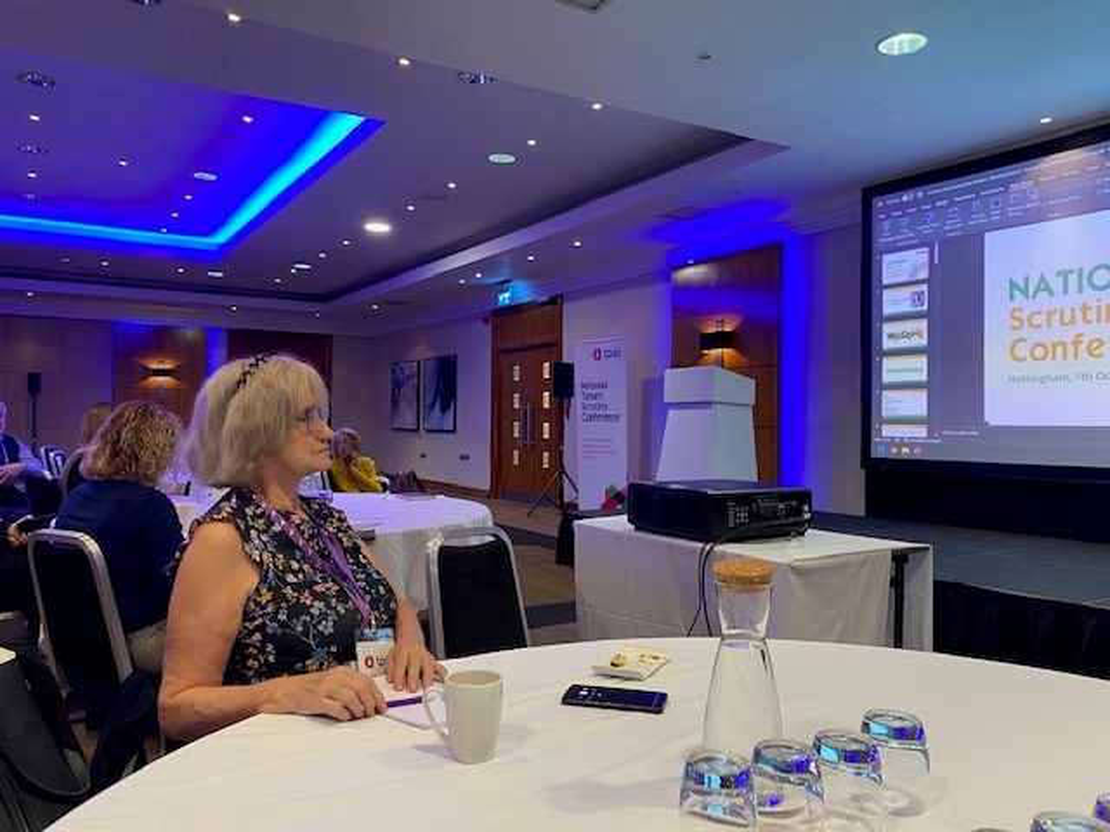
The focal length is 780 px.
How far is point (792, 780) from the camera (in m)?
0.817
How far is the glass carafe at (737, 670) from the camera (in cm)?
96.0
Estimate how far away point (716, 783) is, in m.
0.842
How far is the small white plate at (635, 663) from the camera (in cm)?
139.4
